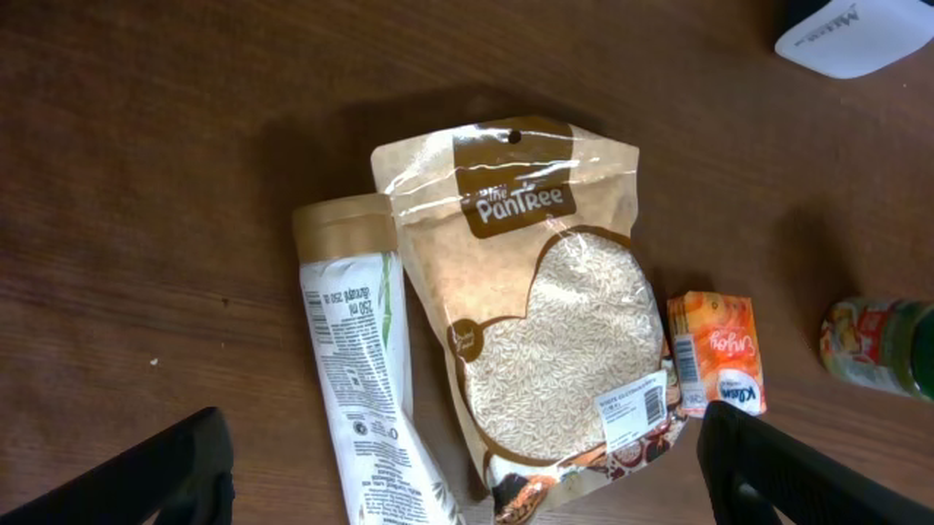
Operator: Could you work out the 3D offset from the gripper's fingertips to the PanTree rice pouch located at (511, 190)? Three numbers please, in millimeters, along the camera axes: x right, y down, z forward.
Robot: (26, -76, 178)
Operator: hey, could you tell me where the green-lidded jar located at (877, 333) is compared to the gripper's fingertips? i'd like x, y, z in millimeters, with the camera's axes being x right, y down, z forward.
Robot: (285, 14, 230)
